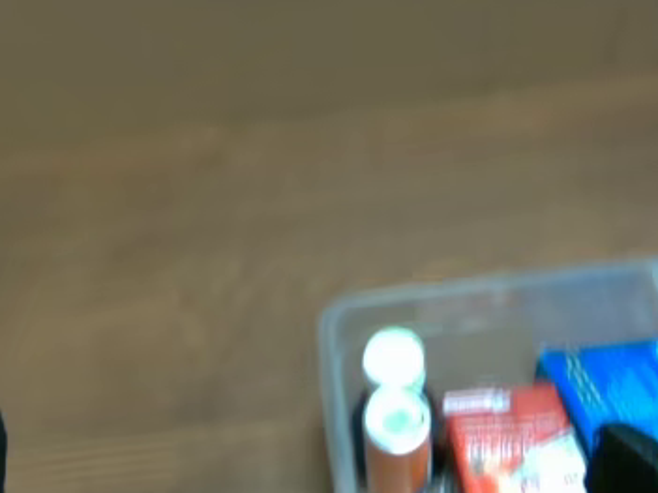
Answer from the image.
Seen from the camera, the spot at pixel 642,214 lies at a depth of 520 mm.
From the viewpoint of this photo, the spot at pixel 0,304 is 495 mm away.
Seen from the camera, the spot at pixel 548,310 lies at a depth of 371 mm.
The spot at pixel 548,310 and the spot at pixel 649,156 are 286 mm apart.
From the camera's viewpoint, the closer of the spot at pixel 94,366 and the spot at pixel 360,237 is the spot at pixel 94,366.
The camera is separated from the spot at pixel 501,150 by 594 mm.
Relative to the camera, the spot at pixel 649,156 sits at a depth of 572 mm.
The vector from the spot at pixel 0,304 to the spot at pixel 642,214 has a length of 541 mm.
